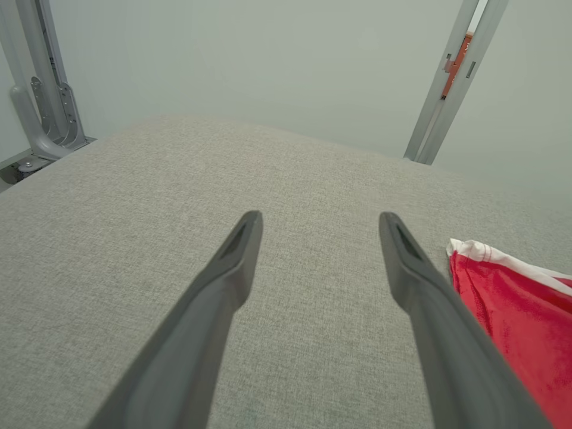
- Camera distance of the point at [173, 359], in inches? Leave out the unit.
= 2.5
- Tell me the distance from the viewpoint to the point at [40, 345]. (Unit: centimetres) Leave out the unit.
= 18.7
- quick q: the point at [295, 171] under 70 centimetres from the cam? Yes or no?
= Yes
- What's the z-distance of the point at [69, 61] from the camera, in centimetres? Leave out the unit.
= 81.8
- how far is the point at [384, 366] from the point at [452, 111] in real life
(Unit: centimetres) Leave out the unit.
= 66.7
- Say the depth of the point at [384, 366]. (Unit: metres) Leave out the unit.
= 0.190
